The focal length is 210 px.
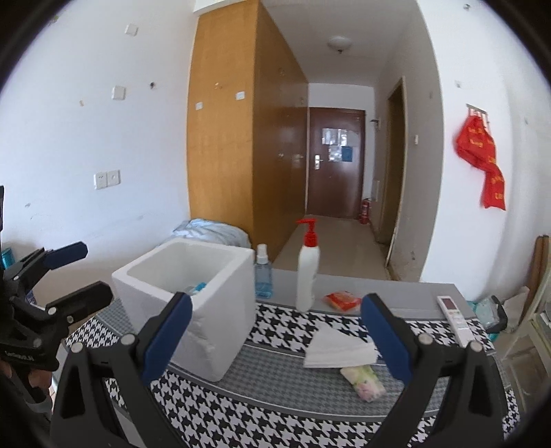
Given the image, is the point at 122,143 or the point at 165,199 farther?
the point at 165,199

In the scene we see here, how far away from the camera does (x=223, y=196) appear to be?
1.55m

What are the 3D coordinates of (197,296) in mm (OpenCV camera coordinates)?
(-91, 72, 227)

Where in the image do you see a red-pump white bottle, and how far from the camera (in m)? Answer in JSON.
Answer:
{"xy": [307, 272], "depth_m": 0.402}

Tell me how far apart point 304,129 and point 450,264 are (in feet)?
9.42

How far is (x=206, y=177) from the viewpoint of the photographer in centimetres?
154.0

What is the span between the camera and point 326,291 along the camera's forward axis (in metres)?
0.51

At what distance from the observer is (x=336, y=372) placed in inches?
11.11

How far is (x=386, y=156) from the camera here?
2399 millimetres

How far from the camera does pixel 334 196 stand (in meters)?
3.72

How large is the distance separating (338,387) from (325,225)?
3.24m

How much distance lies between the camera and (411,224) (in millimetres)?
1507

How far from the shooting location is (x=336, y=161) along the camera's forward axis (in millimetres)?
3501

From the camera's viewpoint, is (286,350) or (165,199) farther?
(165,199)

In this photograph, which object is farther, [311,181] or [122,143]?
[311,181]

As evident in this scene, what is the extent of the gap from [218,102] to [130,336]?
1.64 m

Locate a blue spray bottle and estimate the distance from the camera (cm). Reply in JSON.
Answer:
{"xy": [263, 276], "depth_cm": 47.1}

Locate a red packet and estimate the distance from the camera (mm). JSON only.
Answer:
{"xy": [344, 300], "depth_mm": 432}

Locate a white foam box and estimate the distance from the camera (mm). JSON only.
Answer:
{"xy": [214, 331], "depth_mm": 241}

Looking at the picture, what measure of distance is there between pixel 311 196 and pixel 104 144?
3.44 metres

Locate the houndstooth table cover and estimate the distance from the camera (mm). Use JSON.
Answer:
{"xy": [276, 414], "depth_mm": 215}

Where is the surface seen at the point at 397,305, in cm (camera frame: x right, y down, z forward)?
(29.3, 17.1, 42.9)

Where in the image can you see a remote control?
[456,319]
